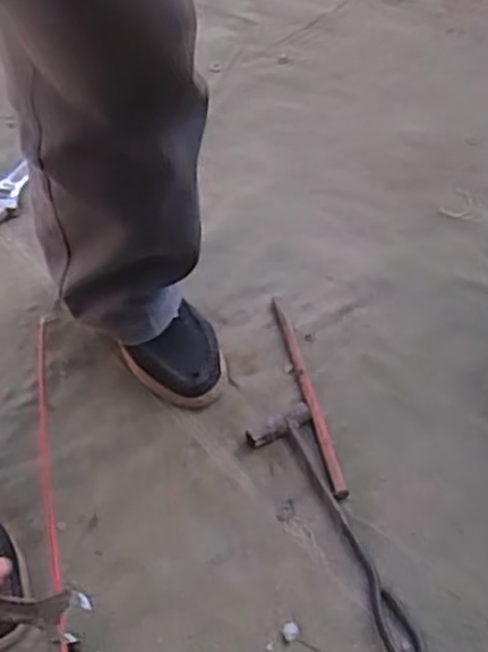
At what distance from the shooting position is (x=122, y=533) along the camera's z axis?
78.5cm

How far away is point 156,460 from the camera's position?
830 mm

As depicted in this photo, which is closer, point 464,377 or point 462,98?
point 464,377

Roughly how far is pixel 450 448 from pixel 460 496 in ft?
0.178

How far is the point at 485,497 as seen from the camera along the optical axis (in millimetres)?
776

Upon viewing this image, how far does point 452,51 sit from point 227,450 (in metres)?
0.841

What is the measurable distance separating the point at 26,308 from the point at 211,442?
30.3cm

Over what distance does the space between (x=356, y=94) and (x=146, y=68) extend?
75.3 cm

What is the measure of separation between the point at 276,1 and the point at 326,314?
2.446 ft

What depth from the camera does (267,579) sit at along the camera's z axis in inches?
29.47

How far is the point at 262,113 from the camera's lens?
1.239 meters

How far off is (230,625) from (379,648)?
14.1 centimetres

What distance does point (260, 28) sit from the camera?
1.392 meters

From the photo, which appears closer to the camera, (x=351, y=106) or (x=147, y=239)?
(x=147, y=239)

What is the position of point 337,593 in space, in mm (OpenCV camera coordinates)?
(91, 259, 733)

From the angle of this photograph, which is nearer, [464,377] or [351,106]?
[464,377]

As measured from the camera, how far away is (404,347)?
2.947 feet

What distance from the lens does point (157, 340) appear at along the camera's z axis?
879 millimetres

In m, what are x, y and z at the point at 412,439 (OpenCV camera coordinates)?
(0.181, 0.122, 0.820)

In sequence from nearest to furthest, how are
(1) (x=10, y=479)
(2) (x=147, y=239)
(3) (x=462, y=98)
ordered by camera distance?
(2) (x=147, y=239) → (1) (x=10, y=479) → (3) (x=462, y=98)

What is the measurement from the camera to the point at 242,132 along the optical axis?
3.995 ft

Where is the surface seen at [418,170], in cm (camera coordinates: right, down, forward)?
(25.7, -22.5, 114.6)

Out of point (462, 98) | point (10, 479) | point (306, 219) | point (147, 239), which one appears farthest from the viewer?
point (462, 98)
